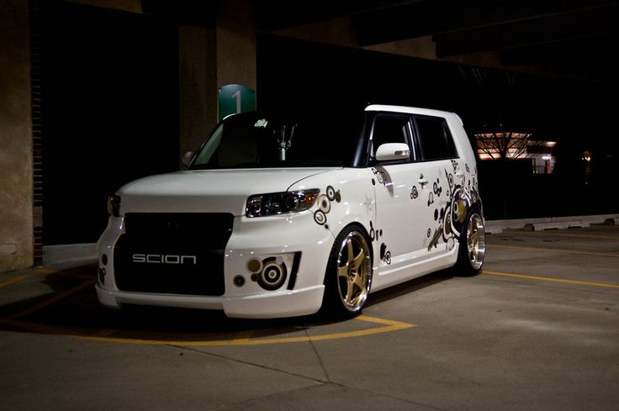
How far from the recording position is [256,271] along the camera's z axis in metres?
5.59

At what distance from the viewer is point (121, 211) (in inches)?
241

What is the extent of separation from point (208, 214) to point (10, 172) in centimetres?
500

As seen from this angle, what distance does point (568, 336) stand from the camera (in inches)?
224

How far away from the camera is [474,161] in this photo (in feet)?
28.8

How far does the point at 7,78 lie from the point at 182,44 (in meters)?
3.75

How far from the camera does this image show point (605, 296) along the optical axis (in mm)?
7469

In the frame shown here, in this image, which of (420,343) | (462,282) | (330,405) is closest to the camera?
(330,405)

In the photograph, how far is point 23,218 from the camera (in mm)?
9836

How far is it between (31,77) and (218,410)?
716cm

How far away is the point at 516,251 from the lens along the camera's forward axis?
11766mm

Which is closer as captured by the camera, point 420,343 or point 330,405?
point 330,405

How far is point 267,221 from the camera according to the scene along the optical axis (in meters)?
5.66

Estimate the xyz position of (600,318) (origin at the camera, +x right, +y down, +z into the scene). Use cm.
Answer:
(238, 93, 634)

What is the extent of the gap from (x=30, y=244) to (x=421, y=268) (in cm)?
528

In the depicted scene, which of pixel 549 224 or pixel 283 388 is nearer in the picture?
pixel 283 388

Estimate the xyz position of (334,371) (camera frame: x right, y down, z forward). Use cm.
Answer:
(15, 101, 472)

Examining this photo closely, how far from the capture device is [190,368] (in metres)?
4.82

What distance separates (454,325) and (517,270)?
11.9 ft

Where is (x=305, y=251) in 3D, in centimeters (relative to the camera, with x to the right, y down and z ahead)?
(-3, 34, 571)

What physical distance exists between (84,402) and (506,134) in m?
79.1

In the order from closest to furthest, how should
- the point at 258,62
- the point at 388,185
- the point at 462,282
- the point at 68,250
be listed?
the point at 388,185
the point at 462,282
the point at 68,250
the point at 258,62

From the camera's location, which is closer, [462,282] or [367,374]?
[367,374]
